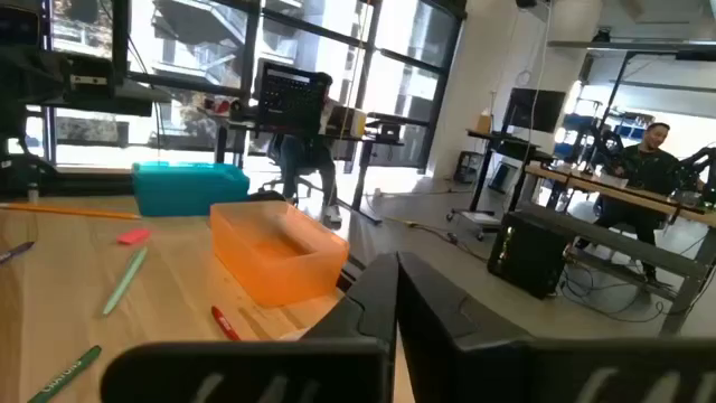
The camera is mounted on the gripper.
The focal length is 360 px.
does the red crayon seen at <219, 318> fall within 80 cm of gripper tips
Yes.
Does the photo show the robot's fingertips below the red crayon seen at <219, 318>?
No.
